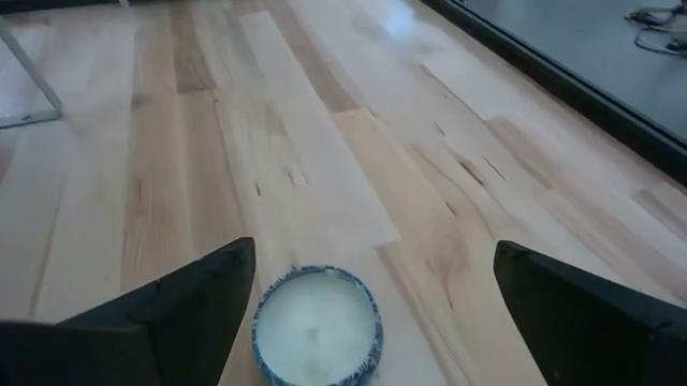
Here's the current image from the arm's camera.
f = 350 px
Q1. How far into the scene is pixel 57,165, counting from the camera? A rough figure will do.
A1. 28 cm

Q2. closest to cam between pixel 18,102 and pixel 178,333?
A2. pixel 178,333

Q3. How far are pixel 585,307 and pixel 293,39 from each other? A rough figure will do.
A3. 43 cm

